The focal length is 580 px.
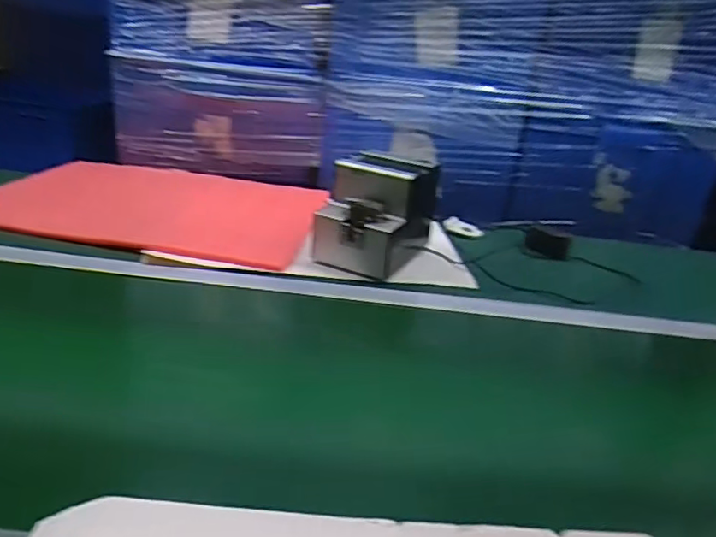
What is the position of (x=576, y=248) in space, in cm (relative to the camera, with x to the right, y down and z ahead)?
(41.1, -3.8, 108.2)

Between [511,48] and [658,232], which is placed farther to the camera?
[658,232]

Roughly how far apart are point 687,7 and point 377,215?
2.516ft

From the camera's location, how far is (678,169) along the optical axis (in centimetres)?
118.5

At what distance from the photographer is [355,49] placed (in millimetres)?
1117

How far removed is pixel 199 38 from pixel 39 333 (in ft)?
2.035

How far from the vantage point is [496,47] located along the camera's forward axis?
1104 mm

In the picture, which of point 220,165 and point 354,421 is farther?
point 354,421

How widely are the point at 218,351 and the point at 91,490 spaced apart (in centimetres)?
34.2

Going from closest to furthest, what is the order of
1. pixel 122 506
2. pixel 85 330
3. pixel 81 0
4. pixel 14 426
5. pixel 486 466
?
pixel 122 506, pixel 14 426, pixel 85 330, pixel 486 466, pixel 81 0

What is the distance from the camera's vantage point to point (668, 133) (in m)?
1.165

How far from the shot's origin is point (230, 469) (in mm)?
1231

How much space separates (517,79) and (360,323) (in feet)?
2.124

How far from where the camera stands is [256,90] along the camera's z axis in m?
1.137

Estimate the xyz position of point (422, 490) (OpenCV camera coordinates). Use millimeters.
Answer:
(154, 533, 1383)

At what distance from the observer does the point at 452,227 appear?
1103mm

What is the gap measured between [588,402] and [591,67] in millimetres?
713

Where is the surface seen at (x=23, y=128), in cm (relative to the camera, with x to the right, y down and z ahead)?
(-131.6, -55.0, 226.9)

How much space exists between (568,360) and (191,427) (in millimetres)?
839

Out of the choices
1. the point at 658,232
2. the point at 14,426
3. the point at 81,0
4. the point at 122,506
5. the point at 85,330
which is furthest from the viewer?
the point at 81,0

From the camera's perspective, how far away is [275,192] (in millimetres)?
1208

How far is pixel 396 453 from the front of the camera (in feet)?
4.579

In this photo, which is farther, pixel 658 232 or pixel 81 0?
pixel 81 0
